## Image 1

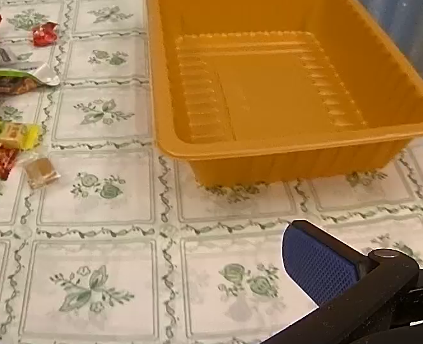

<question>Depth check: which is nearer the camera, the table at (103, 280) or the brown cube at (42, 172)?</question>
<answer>the table</answer>
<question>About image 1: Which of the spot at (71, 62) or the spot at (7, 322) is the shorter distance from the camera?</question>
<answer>the spot at (7, 322)</answer>
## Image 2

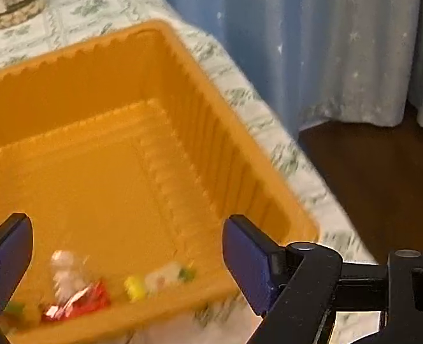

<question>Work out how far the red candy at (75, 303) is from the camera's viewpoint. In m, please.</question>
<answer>0.265 meters</answer>
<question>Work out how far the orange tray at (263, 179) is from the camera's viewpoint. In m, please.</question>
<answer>0.260 meters</answer>
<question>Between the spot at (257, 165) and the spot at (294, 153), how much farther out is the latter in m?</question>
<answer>0.094 meters</answer>
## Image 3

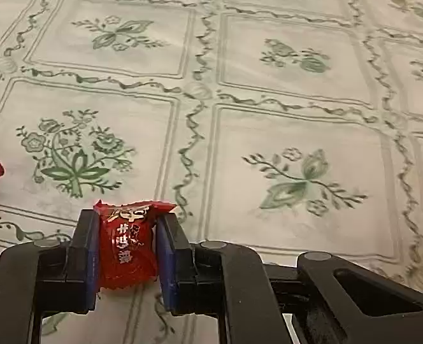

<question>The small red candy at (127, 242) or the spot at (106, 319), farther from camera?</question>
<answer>the spot at (106, 319)</answer>
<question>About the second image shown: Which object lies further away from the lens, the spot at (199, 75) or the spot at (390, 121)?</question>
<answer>the spot at (390, 121)</answer>
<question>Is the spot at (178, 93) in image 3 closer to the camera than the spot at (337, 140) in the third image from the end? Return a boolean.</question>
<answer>true</answer>
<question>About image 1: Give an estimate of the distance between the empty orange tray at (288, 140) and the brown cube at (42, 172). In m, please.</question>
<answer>0.181 meters</answer>
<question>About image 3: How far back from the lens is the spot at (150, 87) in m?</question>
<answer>0.227 meters</answer>
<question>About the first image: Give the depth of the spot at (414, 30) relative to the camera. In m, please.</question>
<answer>1.279 meters</answer>
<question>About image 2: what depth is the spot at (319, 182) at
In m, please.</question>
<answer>0.342 meters</answer>
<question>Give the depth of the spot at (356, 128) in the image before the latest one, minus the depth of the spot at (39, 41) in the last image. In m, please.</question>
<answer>1.230 meters</answer>
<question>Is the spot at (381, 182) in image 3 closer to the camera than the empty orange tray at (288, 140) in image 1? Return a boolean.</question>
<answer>true</answer>
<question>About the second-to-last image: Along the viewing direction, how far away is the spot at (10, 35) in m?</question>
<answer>0.549 meters</answer>
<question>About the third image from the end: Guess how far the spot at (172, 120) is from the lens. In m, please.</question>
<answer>0.311 meters</answer>
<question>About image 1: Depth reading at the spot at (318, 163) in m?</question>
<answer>0.342 meters</answer>
